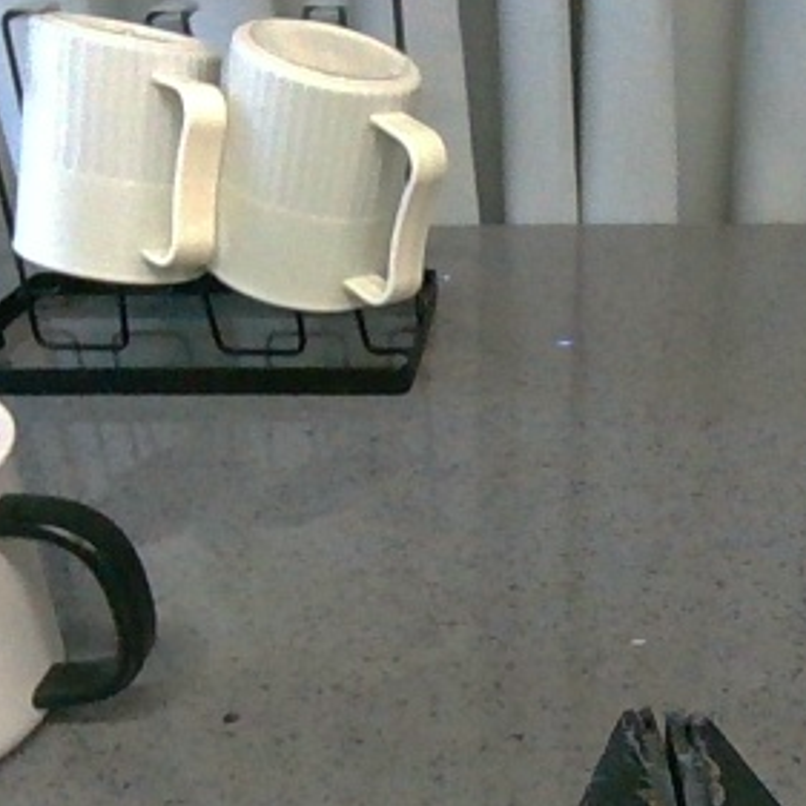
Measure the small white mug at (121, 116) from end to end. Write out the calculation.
Physical size: about 10.4 cm
Opposite edges: (112, 282), (127, 24)
Apparent size = sqrt((127 - 112)^2 + (282 - 24)^2) = 258 px
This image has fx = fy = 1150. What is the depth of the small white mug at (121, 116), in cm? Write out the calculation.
Depth = focal length * physical size / apparent size = 1150 * 10.4 / 258 = 46.4 cm
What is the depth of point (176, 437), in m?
0.499
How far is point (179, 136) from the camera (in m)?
0.467
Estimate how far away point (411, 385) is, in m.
0.540
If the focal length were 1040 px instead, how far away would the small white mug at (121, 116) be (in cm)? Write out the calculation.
Depth = focal length * physical size / apparent size = 1040 * 10.4 / 258 = 41.9 cm
